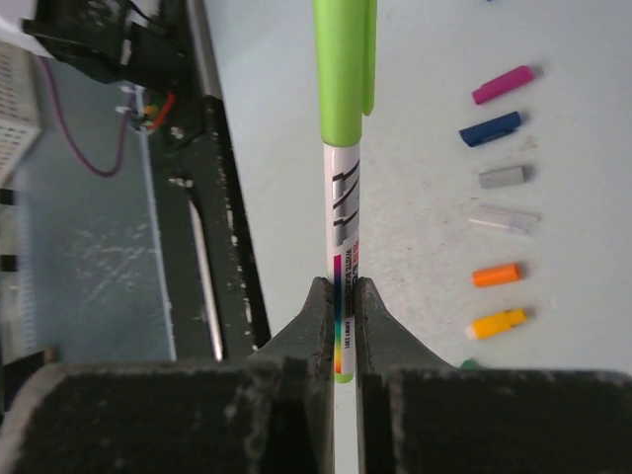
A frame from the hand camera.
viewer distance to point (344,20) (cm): 9.1
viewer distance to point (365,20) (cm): 9.4
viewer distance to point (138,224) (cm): 55.0
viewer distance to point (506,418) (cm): 3.0
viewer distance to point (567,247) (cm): 26.3
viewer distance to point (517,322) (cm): 27.1
